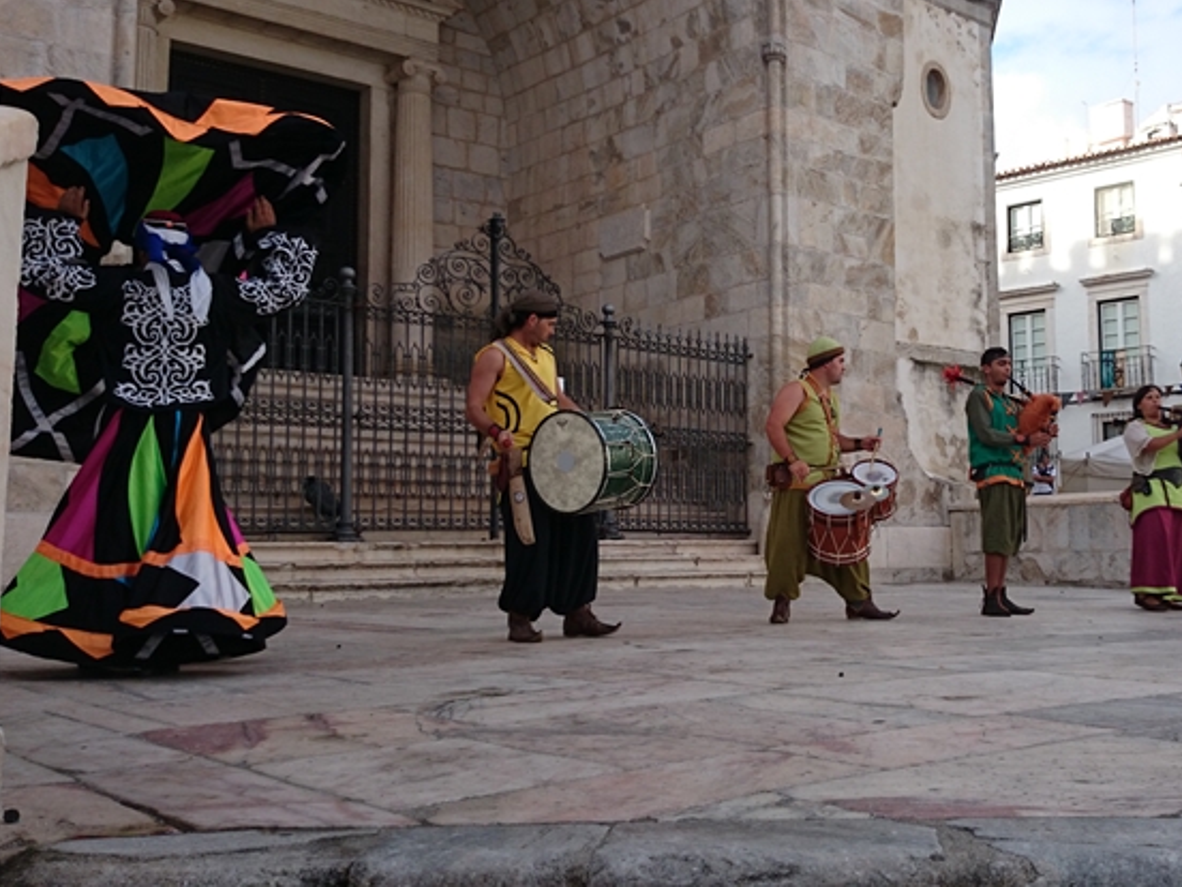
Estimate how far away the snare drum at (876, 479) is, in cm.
770.7
